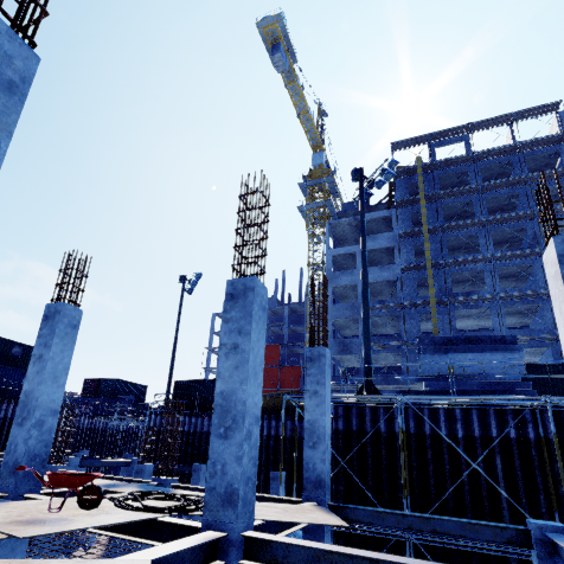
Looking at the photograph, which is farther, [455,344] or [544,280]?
[544,280]

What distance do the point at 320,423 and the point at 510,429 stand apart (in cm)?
673

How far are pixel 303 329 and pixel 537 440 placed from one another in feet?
194

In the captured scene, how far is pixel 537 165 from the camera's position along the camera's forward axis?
43.6 meters

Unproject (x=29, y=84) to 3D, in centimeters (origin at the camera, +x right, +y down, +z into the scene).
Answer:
(-206, -159, 307)

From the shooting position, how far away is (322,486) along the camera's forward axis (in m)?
9.59

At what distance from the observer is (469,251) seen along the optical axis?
44.5 metres

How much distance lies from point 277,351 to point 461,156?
4005cm

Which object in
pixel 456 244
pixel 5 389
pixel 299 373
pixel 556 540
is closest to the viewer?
pixel 556 540

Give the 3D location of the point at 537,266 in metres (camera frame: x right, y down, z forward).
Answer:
(23.36, -1.21, 37.04)

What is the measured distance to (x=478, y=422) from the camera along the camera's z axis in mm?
12886

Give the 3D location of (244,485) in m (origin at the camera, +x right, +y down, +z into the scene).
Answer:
(-0.58, 3.16, 5.59)

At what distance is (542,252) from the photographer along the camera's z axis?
36.5 m

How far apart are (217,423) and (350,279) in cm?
3812

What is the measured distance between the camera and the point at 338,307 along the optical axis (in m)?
42.1

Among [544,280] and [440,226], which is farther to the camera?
[440,226]

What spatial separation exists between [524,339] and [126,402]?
40.8m

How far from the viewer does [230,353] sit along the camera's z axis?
6.45 m

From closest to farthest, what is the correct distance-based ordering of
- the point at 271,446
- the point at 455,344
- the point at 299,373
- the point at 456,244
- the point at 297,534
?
the point at 297,534 < the point at 455,344 < the point at 271,446 < the point at 456,244 < the point at 299,373

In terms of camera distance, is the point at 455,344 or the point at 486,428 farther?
the point at 455,344

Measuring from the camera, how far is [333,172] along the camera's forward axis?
65956 millimetres

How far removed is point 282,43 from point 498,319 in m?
42.1

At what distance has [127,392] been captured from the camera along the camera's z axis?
4745 cm
